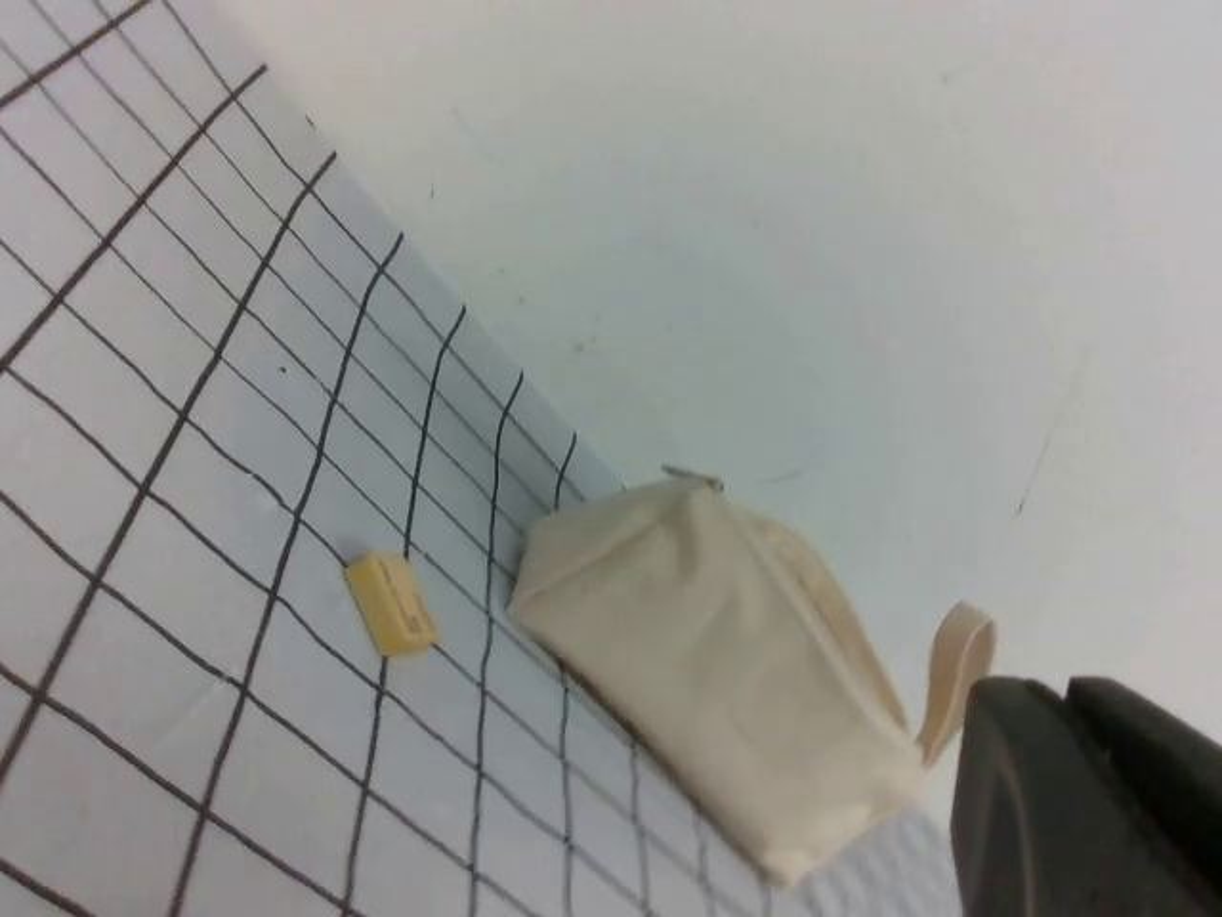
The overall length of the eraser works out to 1.5 in.
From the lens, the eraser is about 15.5 in away.
